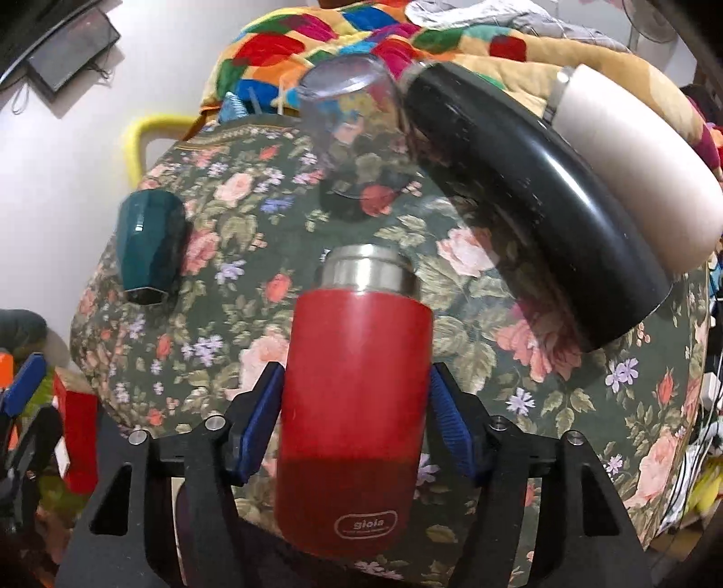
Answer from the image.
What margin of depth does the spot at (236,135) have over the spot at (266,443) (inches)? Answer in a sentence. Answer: Behind the spot at (266,443), at a greater camera distance, sits the spot at (236,135), by 13.3 inches.
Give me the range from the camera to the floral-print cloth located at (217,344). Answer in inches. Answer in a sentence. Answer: The camera is separated from the floral-print cloth located at (217,344) by 7.1 inches.
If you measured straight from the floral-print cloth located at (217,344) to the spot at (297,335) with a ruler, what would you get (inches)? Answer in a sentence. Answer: The real-world distance between the floral-print cloth located at (217,344) and the spot at (297,335) is approximately 4.2 inches.
